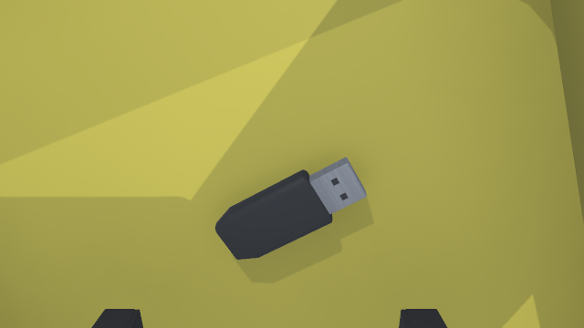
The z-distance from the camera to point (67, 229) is 13 cm.
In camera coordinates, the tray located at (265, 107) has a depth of 12 cm.
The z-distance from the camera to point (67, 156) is 12 cm.
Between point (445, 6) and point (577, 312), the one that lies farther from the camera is point (577, 312).
